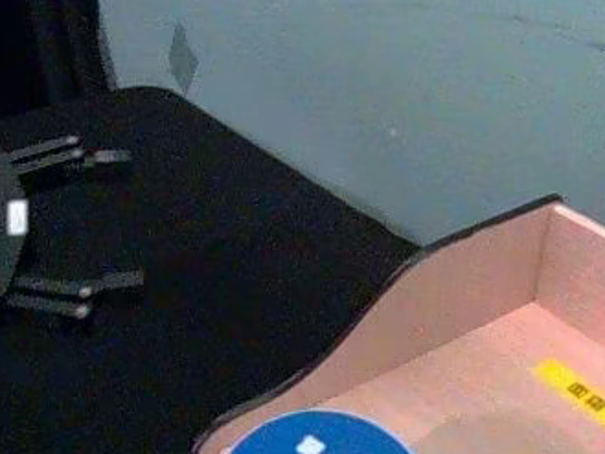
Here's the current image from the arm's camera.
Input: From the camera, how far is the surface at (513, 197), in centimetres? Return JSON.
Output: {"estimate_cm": 45.8}
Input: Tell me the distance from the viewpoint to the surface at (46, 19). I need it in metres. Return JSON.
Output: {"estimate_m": 0.890}
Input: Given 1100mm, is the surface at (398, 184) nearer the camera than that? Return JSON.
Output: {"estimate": true}
